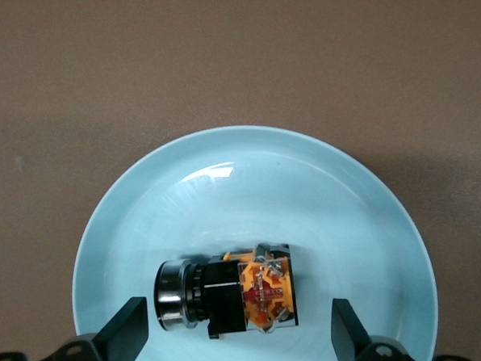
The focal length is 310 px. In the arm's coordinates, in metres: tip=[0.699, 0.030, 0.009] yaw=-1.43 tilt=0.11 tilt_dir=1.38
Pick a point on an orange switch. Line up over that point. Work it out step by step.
Orange switch: pixel (233, 293)
Where the gripper would land: (239, 315)
Offset right in the image ~ 0.001 m
Offset up in the image ~ 0.018 m
Image right, in the arm's axes = (cos(yaw), sin(yaw)) = (cos(-1.43), sin(-1.43)) = (0.140, -0.990)
Image up, in the arm's axes = (-sin(yaw), cos(yaw)) = (0.990, 0.140)
Move = offset right * image right + offset up * image up = 0.001 * (0.140, -0.990) + 0.018 * (0.990, 0.140) = (0.018, 0.002) m
New position = tip + move = (0.699, 0.030) + (0.018, 0.002) = (0.717, 0.032) m
Length of the move = sqrt(0.018**2 + 0.002**2) = 0.018 m
Lined up before the move (within 0.02 m)? 0.018 < 0.02, so yes
